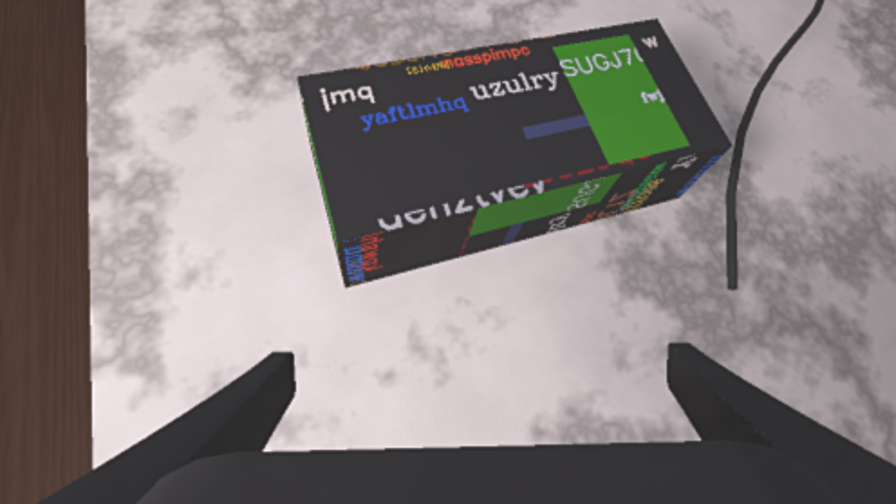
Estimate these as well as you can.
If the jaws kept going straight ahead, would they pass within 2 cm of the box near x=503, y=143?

no

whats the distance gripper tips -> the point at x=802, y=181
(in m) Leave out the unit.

0.299

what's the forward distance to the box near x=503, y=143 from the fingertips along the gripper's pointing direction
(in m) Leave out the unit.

0.129

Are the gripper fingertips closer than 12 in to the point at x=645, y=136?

yes

